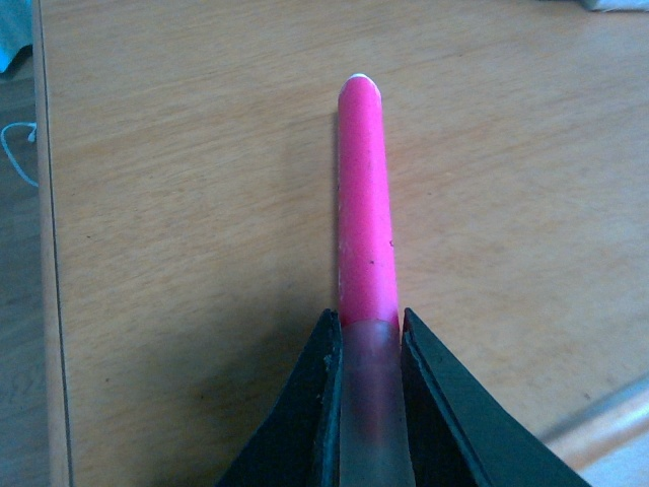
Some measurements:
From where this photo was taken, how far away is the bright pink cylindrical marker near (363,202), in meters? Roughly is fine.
0.12 meters

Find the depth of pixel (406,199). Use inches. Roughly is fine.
5 inches

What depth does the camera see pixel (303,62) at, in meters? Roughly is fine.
0.19 meters

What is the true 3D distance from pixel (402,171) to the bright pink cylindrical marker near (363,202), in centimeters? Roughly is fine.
4 centimeters

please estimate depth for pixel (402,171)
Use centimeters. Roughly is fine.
14 centimeters

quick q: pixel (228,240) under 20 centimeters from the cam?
Yep

